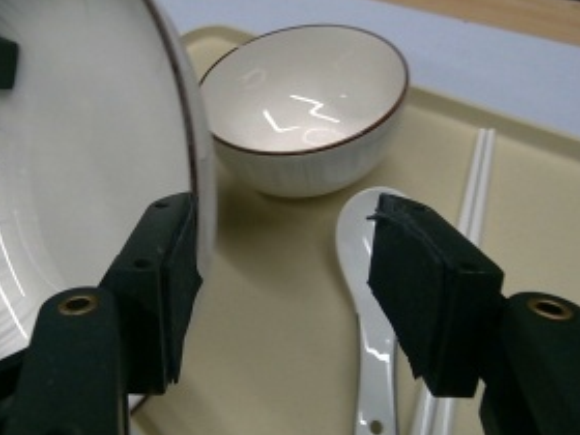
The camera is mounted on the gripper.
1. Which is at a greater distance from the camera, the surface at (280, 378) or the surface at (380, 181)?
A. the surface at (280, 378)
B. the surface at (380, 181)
B
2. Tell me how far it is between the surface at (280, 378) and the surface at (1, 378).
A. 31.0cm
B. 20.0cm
B
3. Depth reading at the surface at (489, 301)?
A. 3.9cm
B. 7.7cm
B
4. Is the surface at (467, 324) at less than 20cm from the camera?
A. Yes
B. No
A
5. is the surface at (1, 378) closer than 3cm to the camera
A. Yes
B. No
B
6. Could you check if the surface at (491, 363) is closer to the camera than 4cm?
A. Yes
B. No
B
